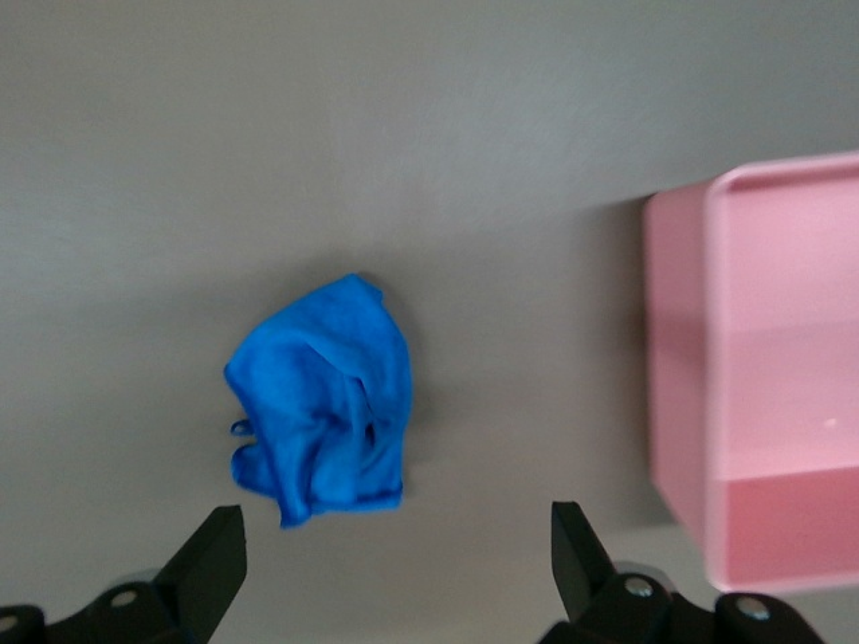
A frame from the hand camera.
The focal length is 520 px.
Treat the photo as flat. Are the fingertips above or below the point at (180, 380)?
Below
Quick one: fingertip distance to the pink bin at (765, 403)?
About 33 cm
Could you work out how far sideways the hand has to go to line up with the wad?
Left by 6 cm
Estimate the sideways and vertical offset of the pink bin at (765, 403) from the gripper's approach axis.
Right by 25 cm / down by 2 cm
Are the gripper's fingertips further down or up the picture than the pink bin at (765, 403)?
Down
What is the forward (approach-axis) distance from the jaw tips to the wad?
About 17 cm
